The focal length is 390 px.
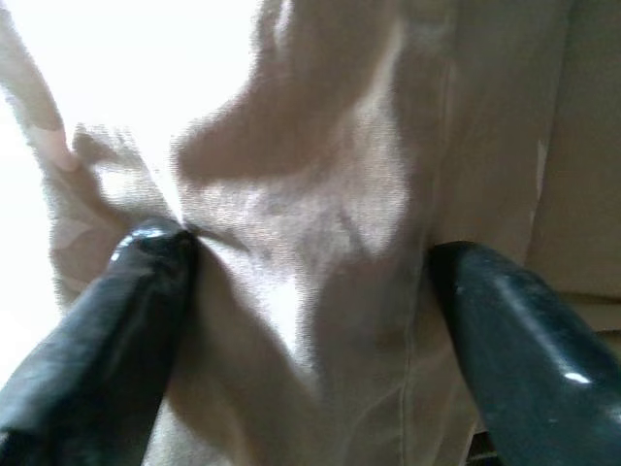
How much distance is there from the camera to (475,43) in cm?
8.2

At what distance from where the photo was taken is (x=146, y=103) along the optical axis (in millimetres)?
78

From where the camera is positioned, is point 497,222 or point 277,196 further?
point 497,222

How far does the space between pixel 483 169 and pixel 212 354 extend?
0.260 feet

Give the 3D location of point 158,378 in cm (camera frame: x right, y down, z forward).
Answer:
(-2.9, 2.8, 7.4)

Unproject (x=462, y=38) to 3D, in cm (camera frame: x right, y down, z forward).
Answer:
(3.1, -4.0, 8.0)

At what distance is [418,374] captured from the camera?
9.9cm

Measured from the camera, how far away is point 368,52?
7.3 centimetres

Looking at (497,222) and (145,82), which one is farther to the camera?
(497,222)

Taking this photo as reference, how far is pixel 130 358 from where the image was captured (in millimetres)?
62

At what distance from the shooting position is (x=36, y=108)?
0.087m

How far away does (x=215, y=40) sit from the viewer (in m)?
0.071

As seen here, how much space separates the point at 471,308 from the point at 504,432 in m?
0.022

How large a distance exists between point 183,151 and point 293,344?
45mm

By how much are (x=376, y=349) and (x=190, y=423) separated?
4.7cm

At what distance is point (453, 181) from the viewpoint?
0.092 metres

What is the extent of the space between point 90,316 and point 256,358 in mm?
38

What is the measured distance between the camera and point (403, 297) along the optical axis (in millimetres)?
90

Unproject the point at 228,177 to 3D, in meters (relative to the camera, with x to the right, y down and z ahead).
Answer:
(-0.016, -0.010, 0.078)

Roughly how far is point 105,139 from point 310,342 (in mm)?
62
